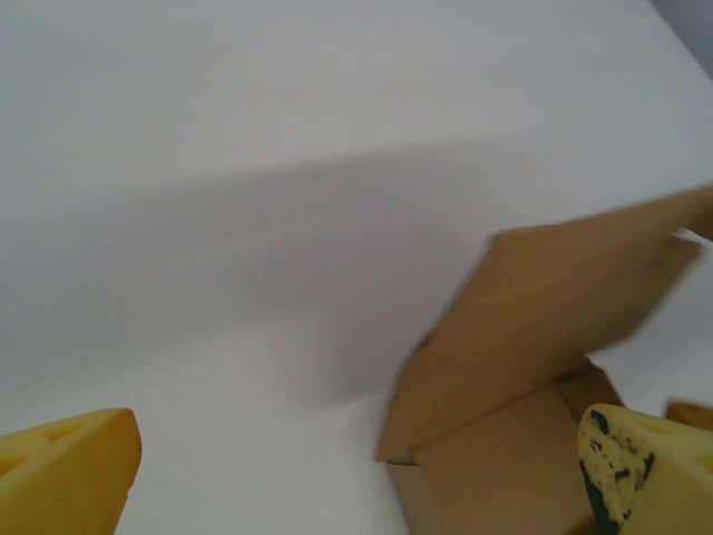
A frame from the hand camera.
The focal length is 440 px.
the spot at pixel (281, 187) observed depth: 31.4cm.
the spot at pixel (114, 177) depth from viewpoint: 27.7cm.
the spot at pixel (181, 404) depth estimate: 23.9cm.
depth to the spot at pixel (189, 433): 23.4cm.
the spot at pixel (666, 310) range from camera: 39.2cm.
